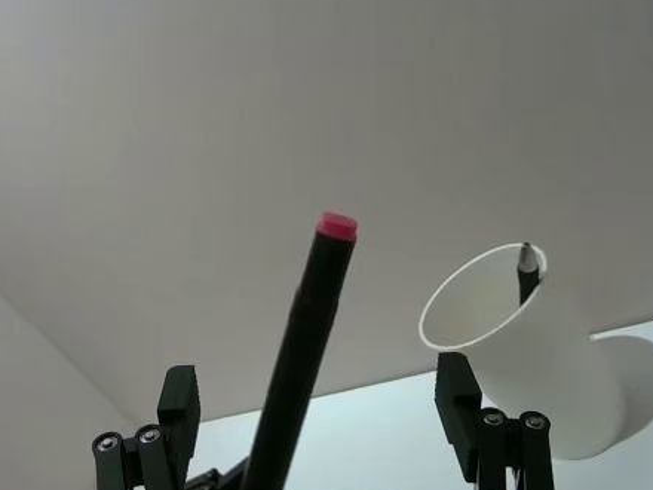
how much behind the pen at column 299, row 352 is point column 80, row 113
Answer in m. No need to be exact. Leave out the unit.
0.38
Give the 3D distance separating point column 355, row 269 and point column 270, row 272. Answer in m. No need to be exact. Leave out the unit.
0.09
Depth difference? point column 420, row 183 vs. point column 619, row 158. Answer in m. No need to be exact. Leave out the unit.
0.07
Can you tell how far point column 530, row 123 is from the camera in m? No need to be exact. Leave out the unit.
0.36
